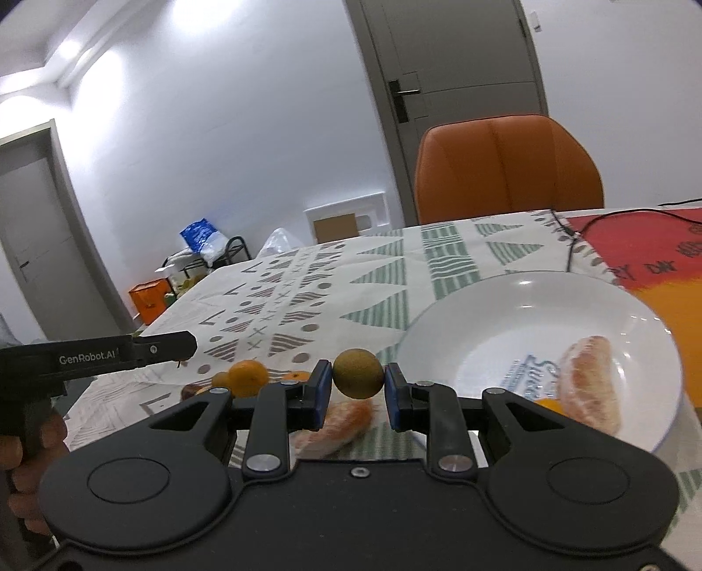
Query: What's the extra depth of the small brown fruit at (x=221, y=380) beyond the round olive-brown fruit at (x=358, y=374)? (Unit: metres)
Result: 0.15 meters.
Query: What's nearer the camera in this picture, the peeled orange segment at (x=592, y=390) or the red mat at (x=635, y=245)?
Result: The peeled orange segment.
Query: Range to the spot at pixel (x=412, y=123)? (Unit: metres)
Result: 1.50 meters.
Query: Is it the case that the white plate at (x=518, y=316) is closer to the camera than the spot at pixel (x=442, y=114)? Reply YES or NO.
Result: YES.
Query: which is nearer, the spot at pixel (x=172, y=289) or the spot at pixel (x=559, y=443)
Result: The spot at pixel (x=559, y=443).
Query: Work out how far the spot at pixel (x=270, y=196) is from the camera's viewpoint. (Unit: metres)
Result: 1.82 meters.
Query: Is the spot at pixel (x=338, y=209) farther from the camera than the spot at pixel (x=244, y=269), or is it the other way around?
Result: The spot at pixel (x=338, y=209).
